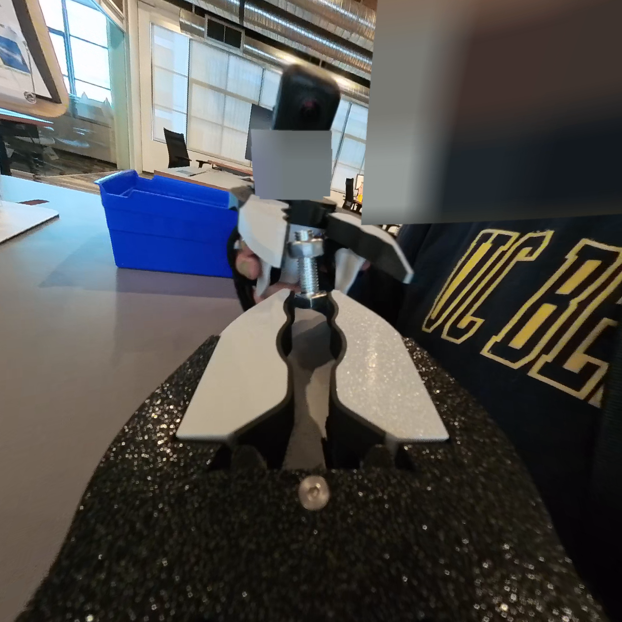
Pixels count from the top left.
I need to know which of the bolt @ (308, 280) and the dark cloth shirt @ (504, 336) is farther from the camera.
It's the dark cloth shirt.
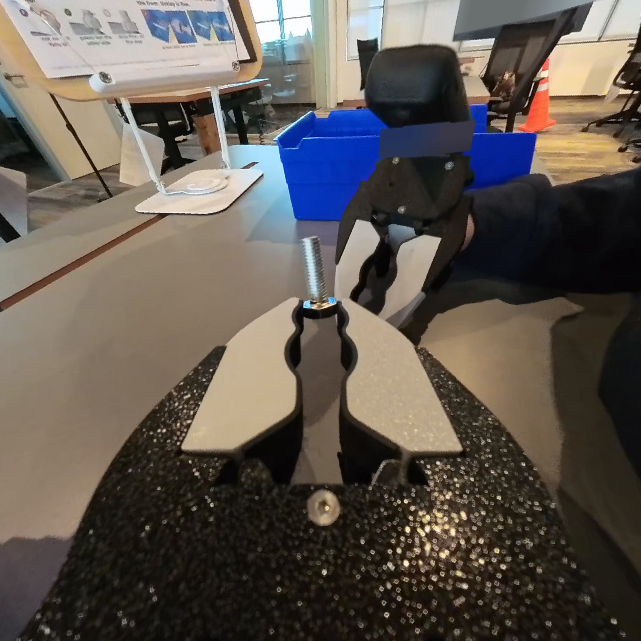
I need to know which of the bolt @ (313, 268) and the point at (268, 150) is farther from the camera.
It's the point at (268, 150).
